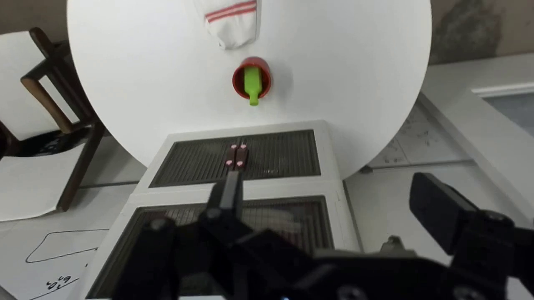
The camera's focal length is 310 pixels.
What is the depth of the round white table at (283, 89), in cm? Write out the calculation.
Real size ≈ 88.8 cm
Opposite edges: (84, 89), (419, 89)
Size in the image = 419 − 84 = 335 px
Distance from the camera = focal length × real size / size in the image = 310 × 88.8 / 335 = 82.2 cm
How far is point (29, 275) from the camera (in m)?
1.011
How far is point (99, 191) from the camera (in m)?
1.319
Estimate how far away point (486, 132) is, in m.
0.928
